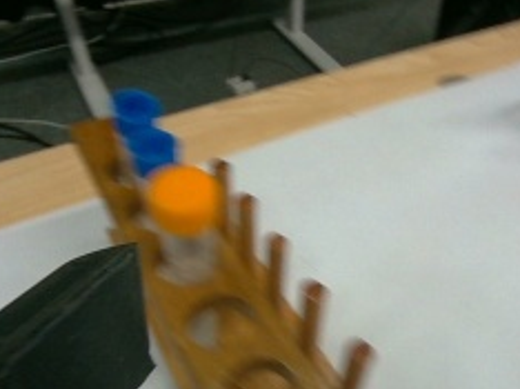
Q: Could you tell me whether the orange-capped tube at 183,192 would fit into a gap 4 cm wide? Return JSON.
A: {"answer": true}
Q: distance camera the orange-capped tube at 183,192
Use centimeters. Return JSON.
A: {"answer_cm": 14.6}
